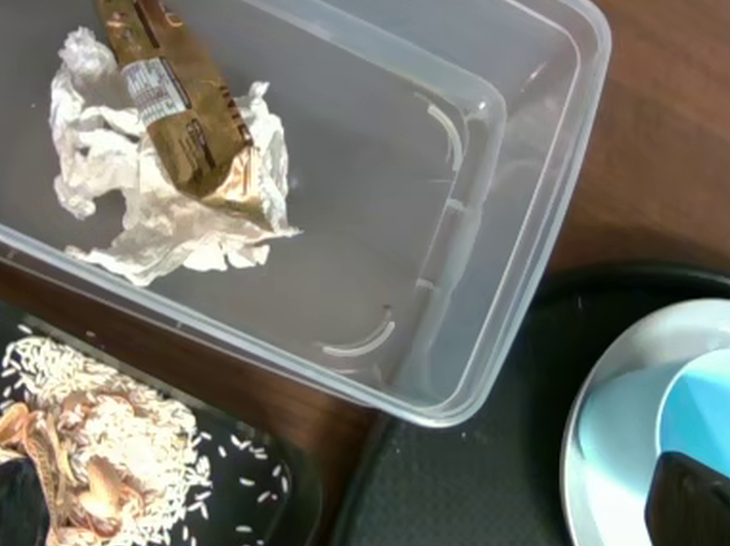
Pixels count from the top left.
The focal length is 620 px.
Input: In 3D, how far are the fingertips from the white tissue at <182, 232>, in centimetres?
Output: Looks like 18.9 cm.
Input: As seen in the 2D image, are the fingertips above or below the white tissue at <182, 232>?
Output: In the 2D image, the fingertips are below the white tissue at <182, 232>.
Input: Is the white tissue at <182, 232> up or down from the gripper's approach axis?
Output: To aim directly at the white tissue at <182, 232>, the end effector must shift, in its own frame, down.
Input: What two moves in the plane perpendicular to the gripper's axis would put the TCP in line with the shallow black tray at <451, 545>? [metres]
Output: Aligning the claw with the shallow black tray at <451, 545> in the tool frame takes 0.049 m right and 0.185 m down.
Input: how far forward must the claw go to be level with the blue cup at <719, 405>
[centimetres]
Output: Looks like 15.9 cm.
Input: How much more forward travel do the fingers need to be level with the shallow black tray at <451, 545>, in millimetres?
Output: Close to 145 mm.
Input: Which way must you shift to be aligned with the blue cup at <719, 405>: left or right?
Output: right
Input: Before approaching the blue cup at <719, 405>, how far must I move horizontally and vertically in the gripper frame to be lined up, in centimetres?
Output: The alignment correction needed for the blue cup at <719, 405> in the end effector's frame is 17.0 cm right and 11.0 cm down.
